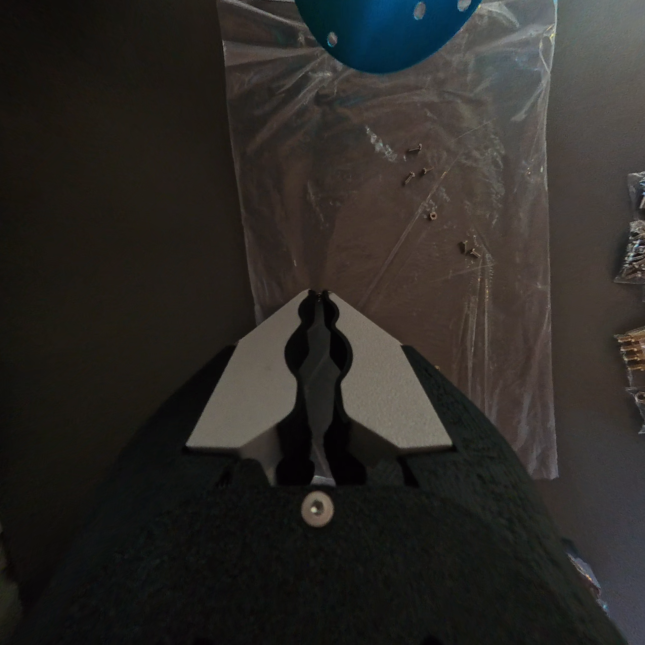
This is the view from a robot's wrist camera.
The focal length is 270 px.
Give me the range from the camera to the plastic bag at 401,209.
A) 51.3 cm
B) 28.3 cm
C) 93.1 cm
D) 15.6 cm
D
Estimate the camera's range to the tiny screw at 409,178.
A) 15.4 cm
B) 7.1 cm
A
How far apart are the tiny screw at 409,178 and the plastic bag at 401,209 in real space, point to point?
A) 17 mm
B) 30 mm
A
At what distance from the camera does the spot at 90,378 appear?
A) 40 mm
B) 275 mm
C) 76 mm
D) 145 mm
D
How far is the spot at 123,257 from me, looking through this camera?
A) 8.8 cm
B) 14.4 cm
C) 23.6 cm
B
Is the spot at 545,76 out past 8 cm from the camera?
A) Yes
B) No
A
